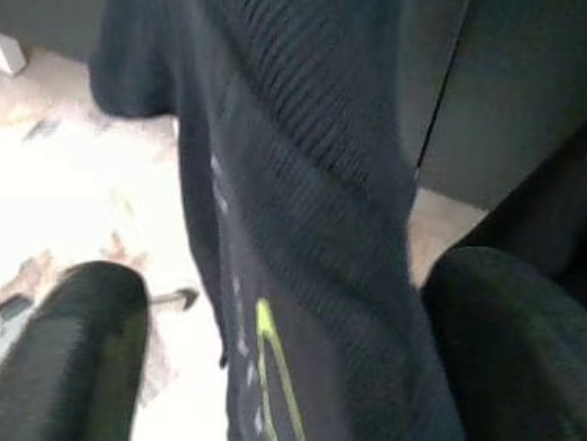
What's the camera depth reading for the dark garment @ 291,261? Spell it out. Seven centimetres.
Out of pixel 273,77 and pixel 30,272, which is closer in? Pixel 273,77.
does pixel 391,440 sit closer to the lens than pixel 115,145 does
Write 1 for yes and 0 for no. 1
Pixel 346,244: less than 3 centimetres from camera? Write 1 for yes and 0 for no. 0
What distance is pixel 261,8 from the camera at? Spell it out. Seven centimetres.
Pixel 132,225 is how far from the camera? Spell it out. Ninety-six centimetres.
I need the actual distance from pixel 273,77 to the dark garment @ 291,261, not the on-screen one. Spell it out. Two centimetres.
